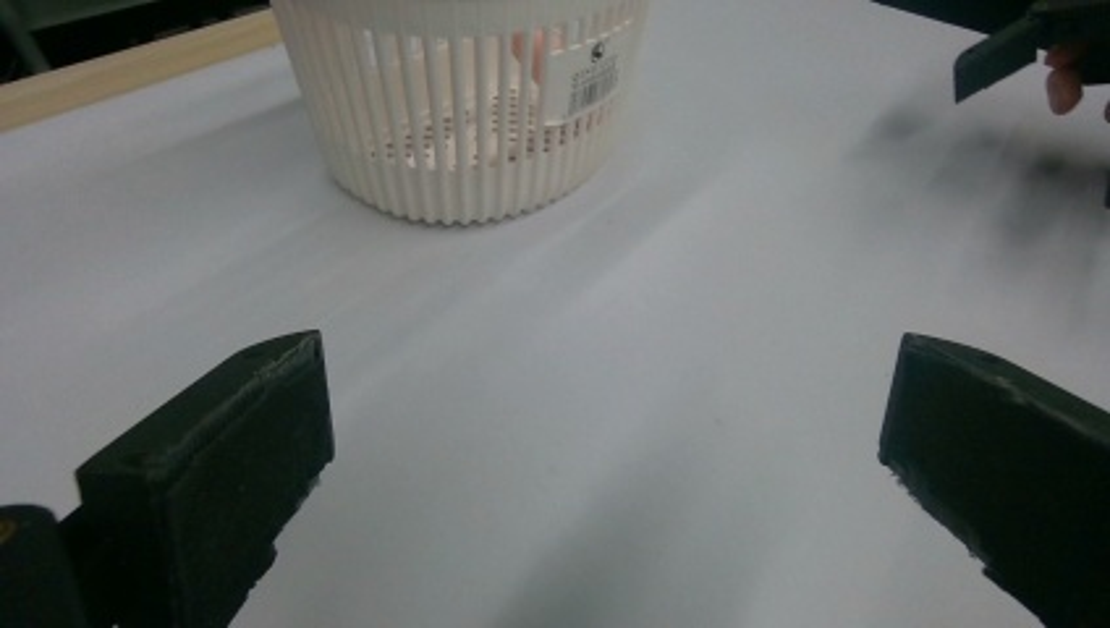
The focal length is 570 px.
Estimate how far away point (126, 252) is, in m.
0.223
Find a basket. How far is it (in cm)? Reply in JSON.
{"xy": [464, 92], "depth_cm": 19.4}
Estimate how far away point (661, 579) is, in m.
0.157
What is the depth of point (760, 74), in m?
0.367
